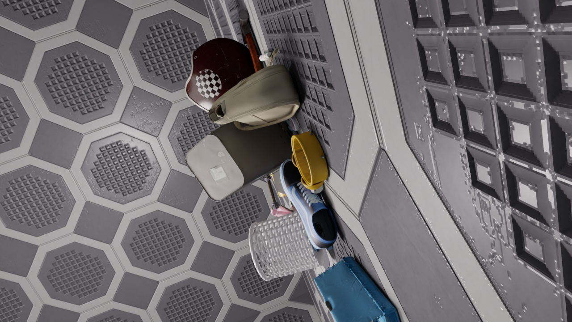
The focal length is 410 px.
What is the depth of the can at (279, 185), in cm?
161.2
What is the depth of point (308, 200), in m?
0.958
